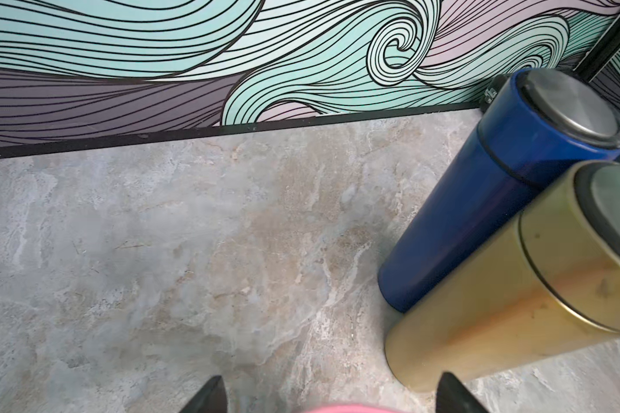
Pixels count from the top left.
End effector frame, image vertical: up or down toward the steel lid located at (578, 112)? Move up in the image.
Measure the sideways offset of the steel lid located at (578, 112) from the jaws. (Unit: meters) About 0.120 m to the right.
How far must the jaws travel forward to reach the level of the steel lid located at (578, 112)? (Unit: meters) About 0.085 m.
